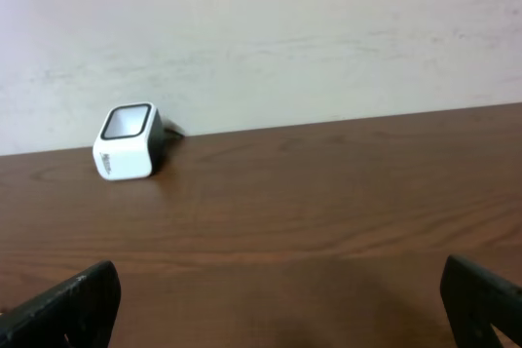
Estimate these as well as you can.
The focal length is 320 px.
lateral correction for the white boxy plastic scanner at column 128, row 147 - Left 0.22 m.
the white boxy plastic scanner at column 128, row 147 distance along gripper axis - 0.37 m.
